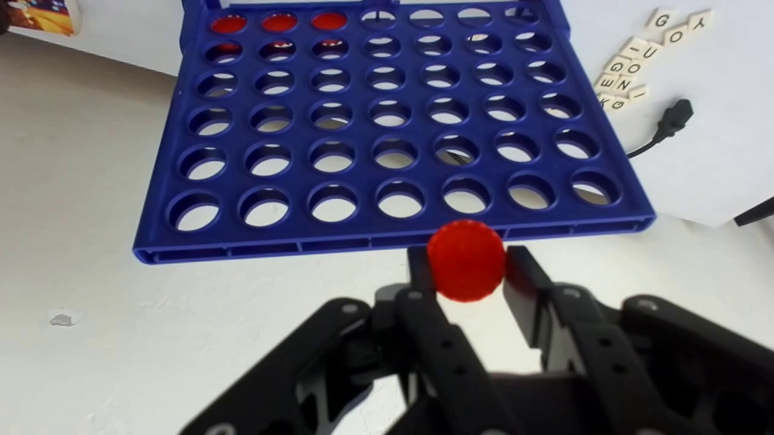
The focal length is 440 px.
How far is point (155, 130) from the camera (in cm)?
43.1
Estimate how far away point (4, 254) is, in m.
0.335
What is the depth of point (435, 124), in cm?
25.8
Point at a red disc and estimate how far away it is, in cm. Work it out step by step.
Location: (466, 252)
Endpoints: (458, 220), (477, 299)
Span in pixels = sqrt((477 - 458)**2 + (299 - 220)**2) = 81 px
Real span ~ 3.1 cm
Distance = focal length * real span / span in pixels = 440 * 3.1 / 81 = 16.8 cm
